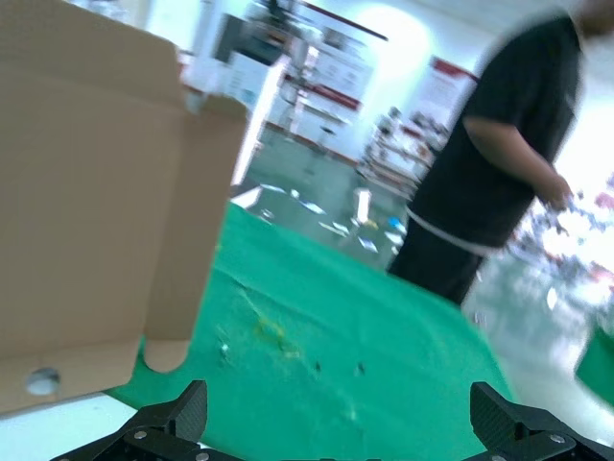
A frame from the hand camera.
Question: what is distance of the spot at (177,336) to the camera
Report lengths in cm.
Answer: 38.5cm

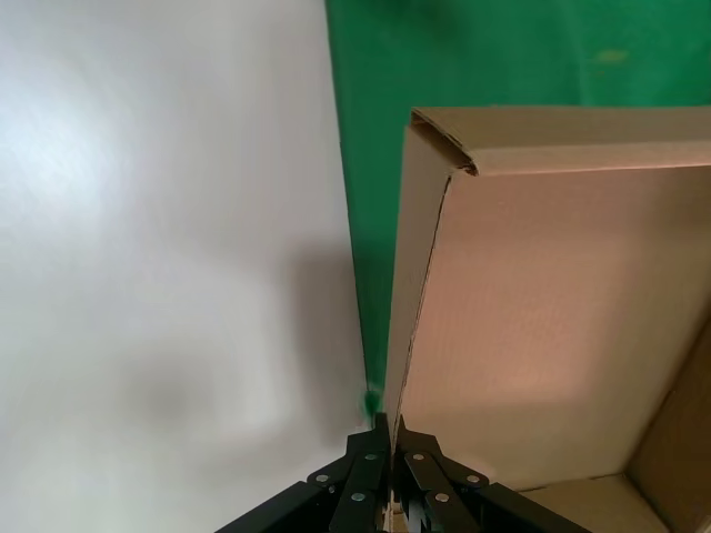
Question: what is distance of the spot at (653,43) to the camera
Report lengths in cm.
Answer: 50.2cm

